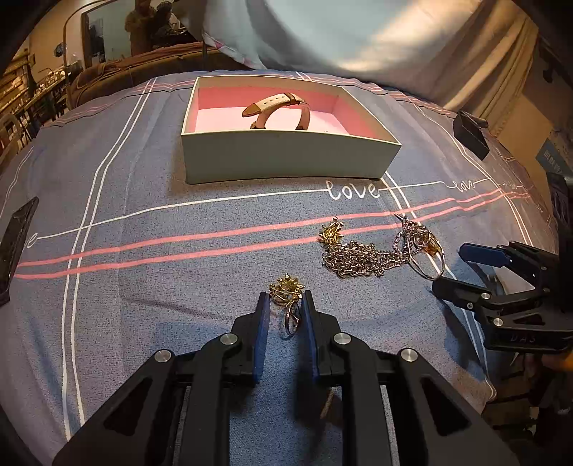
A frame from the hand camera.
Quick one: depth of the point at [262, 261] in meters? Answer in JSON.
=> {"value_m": 0.144}
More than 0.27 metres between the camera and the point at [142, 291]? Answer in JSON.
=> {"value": false}
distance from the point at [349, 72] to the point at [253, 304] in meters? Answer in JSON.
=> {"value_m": 0.564}
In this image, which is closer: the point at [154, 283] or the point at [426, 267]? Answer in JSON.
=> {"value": "point at [154, 283]"}
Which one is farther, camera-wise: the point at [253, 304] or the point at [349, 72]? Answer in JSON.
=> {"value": "point at [349, 72]"}
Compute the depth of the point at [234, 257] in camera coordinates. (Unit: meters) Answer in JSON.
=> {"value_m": 0.141}
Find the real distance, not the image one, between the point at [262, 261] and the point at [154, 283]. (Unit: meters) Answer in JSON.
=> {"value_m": 0.074}
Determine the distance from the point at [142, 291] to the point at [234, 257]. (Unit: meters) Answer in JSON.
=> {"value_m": 0.067}
